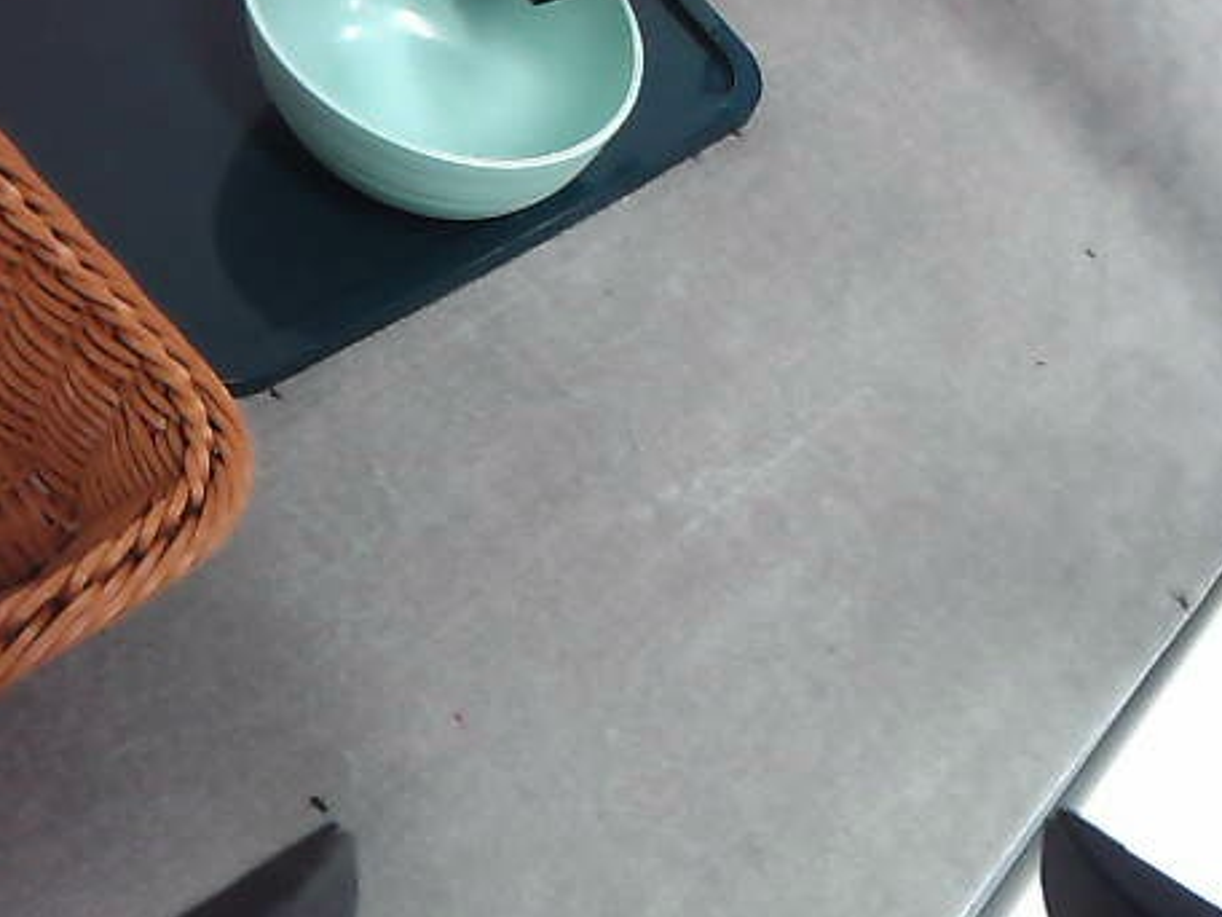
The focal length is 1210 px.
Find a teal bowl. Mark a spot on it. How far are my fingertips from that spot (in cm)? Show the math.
Where the fingertips would meet: at (713, 852), depth: about 12.3 cm
Teal bowl: at (454, 100), depth: about 42.5 cm
Ahead = object depth - fingertip depth = 42.5 - 12.3 = 30.2 cm
Right of the fingertips: about -8.8 cm
Down from the fingertips: about -19.0 cm
Straight-line distance = sqrt(ahead^2 + right^2 + down^2) = sqrt(30.2^2 + (-8.8)^2 + (-19.0)^2) = 36.7 cm
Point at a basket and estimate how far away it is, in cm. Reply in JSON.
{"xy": [54, 451], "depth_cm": 31.0}
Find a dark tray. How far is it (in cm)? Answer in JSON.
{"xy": [97, 36], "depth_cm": 38.4}
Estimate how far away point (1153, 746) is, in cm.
43.2
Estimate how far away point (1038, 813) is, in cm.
40.5
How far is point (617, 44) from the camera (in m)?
0.396
